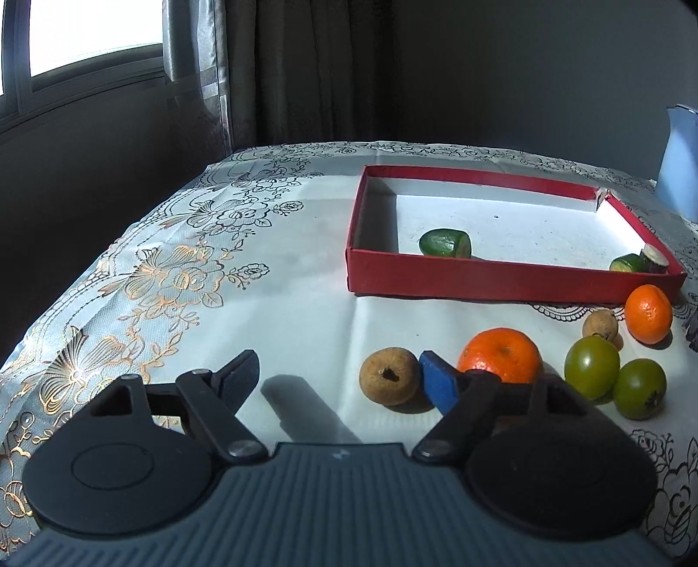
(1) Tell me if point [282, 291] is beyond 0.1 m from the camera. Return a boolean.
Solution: True
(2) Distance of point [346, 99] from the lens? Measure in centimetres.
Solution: ~88.0 cm
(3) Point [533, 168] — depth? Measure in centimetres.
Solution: ~48.0 cm
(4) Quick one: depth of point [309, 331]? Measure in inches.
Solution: ~7.6 in
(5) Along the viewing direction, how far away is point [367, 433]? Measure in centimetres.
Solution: ~13.7 cm
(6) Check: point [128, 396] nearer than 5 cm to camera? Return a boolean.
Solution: False
